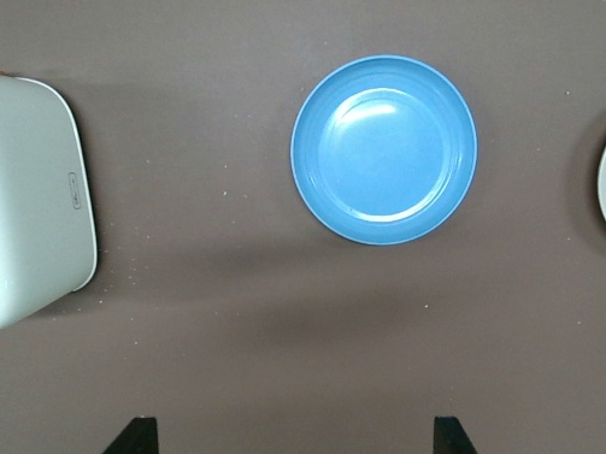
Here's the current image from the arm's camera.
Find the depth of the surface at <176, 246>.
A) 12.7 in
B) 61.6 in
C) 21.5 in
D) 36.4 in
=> C
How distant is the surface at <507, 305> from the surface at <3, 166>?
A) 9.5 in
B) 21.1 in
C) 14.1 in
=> B
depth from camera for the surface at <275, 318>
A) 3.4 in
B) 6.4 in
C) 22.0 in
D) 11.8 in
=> C
